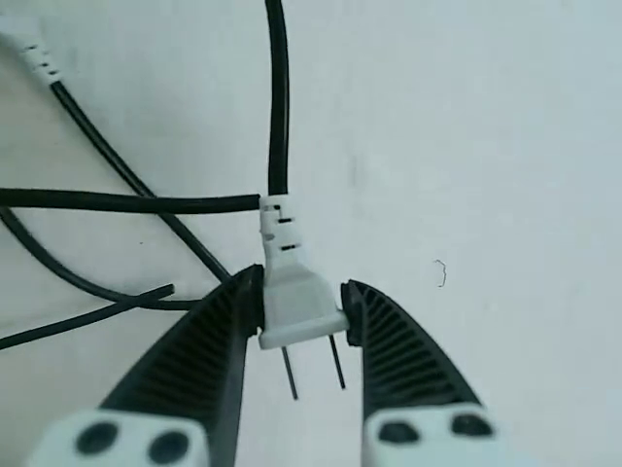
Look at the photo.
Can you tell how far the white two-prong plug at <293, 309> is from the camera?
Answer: ~0.120 meters
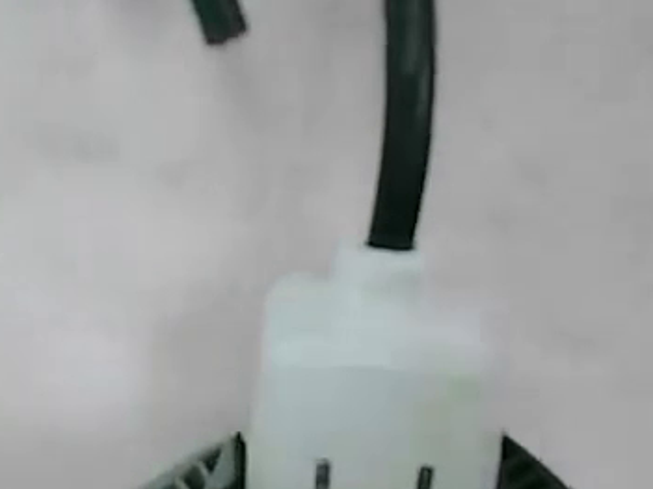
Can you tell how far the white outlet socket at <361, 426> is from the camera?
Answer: ~0.101 meters
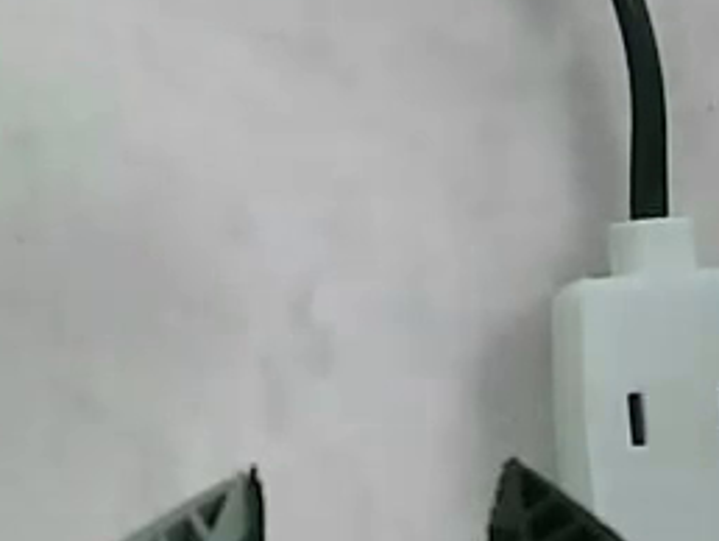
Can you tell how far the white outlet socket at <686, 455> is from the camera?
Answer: ~0.157 meters
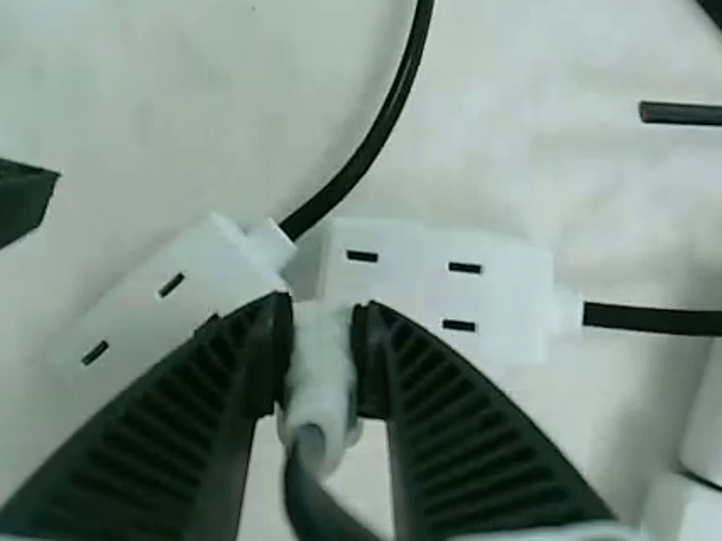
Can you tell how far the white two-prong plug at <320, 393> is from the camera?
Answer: ~0.119 meters
